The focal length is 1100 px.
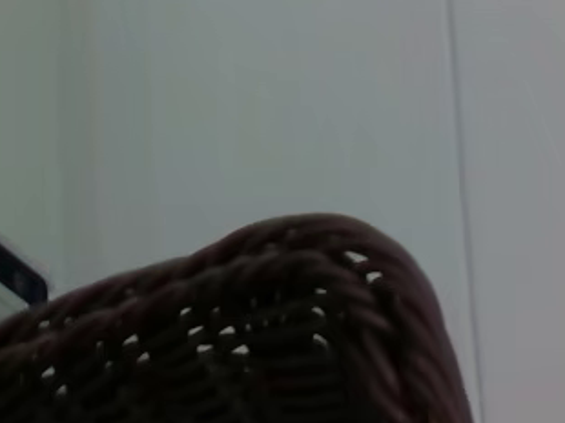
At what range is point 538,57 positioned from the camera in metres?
0.66

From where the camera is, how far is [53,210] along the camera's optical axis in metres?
0.89

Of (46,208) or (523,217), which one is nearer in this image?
(523,217)

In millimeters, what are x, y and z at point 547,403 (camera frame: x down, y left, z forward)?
(108, -148, 654)

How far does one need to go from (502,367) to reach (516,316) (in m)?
0.03

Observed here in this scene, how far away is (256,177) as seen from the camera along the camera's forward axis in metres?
0.77

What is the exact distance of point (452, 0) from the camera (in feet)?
2.25

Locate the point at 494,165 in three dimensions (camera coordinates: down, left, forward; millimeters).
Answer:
(-28, -126, 677)

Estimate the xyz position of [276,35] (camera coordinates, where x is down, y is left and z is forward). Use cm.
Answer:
(-12.2, 0.4, 76.2)

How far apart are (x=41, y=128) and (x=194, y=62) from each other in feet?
0.54

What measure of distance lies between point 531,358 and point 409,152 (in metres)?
0.14

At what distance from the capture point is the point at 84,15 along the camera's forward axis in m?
0.88

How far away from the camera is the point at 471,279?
2.262 feet

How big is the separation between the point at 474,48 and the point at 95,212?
0.34 meters

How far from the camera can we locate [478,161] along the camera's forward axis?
683 mm

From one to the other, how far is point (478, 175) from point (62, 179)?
0.36 m

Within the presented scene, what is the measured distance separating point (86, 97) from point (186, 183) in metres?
0.13

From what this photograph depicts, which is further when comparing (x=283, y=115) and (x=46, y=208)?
(x=46, y=208)

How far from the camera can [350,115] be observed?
2.393 ft

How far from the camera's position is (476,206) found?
0.69 meters
